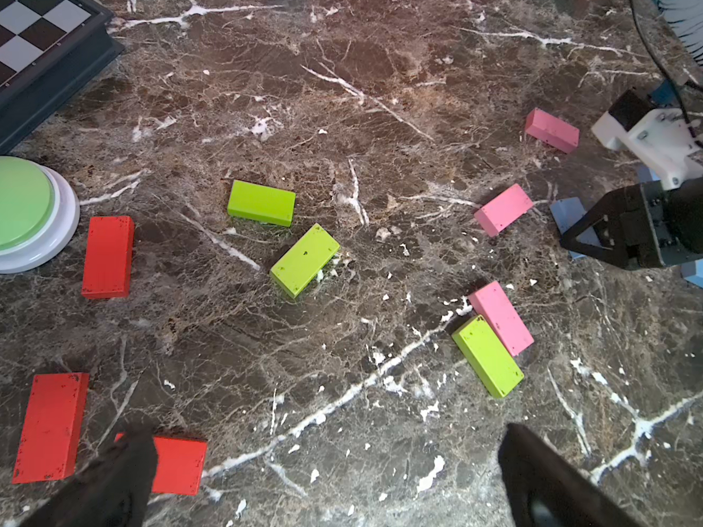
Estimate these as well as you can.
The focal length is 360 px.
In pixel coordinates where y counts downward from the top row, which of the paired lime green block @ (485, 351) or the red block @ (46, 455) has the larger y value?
the red block
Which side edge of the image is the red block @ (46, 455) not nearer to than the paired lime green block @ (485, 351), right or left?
right
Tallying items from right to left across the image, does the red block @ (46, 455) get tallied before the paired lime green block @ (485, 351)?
no
